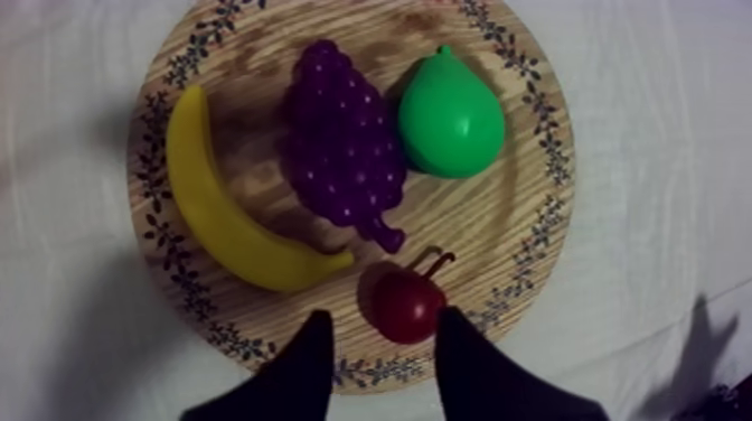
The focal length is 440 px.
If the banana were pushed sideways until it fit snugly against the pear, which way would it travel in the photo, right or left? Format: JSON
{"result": "right"}
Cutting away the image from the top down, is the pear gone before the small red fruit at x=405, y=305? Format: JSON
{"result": "yes"}
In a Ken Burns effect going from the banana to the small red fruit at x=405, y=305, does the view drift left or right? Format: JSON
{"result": "right"}
